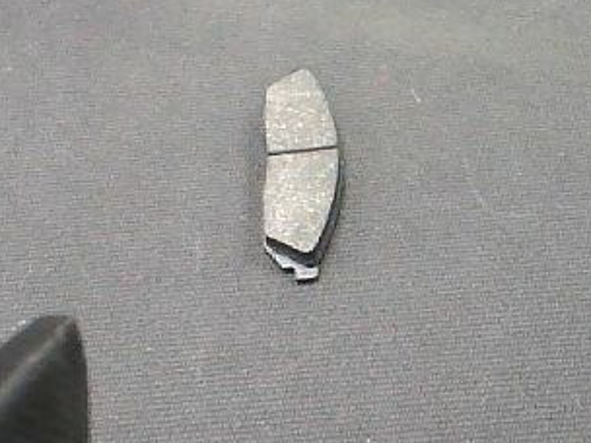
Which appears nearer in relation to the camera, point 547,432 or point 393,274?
point 547,432

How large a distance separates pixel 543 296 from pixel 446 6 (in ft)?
0.576

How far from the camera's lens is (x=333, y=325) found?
41.0cm

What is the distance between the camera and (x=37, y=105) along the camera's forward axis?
48.7cm

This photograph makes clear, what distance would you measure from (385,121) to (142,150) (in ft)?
0.385

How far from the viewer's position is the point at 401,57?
48.4 centimetres

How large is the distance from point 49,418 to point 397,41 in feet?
1.361

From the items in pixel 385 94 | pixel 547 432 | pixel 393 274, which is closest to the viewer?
pixel 547 432

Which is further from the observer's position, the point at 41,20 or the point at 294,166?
the point at 41,20

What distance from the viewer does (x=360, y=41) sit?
492 millimetres

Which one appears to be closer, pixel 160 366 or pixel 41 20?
pixel 160 366

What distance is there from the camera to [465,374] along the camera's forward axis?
1.288 feet

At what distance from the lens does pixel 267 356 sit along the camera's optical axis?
1.329 feet

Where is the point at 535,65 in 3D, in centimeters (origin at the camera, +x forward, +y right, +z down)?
(47.3, 12.1, -7.9)

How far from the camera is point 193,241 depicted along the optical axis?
1.435 feet

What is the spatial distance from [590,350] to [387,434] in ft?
0.293

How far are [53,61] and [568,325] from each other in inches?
11.37

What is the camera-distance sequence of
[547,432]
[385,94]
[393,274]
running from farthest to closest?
[385,94] → [393,274] → [547,432]

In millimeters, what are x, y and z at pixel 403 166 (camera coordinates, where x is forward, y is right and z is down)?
(448, 50, -26)

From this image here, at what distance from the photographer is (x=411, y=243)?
42.6 centimetres

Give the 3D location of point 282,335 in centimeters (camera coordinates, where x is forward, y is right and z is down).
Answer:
(41.0, -0.5, 4.7)

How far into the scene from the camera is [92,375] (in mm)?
353

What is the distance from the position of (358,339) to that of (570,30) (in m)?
0.203
